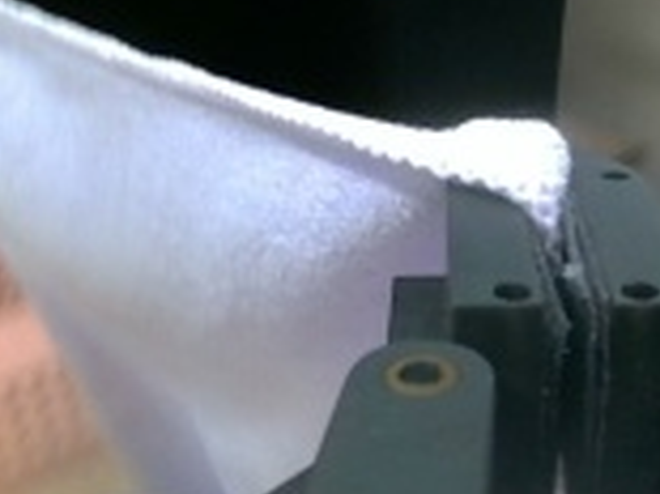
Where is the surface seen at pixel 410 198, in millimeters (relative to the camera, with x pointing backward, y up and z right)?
(-125, 7, 11)

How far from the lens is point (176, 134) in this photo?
0.538ft

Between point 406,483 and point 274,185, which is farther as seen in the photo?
point 274,185

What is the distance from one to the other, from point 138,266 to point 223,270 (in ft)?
0.07

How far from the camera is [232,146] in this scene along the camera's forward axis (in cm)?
15.3

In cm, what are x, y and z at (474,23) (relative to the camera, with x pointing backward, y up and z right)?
(-138.8, 34.4, 22.4)

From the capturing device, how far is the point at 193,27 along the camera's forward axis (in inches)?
49.22

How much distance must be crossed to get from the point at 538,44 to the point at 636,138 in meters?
0.41

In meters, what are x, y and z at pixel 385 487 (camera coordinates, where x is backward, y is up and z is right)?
(-0.058, -0.015, 0.004)

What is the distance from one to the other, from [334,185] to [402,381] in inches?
2.69

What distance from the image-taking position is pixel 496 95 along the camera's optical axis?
4.824 ft

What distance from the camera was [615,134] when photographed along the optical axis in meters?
1.81

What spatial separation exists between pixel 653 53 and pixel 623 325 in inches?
67.91

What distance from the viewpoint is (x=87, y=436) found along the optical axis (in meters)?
0.61

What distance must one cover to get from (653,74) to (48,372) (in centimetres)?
140.2

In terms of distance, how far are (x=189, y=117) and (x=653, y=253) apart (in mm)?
98

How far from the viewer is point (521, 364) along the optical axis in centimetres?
7.7

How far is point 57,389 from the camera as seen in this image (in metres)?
0.58

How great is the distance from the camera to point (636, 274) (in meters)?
0.08
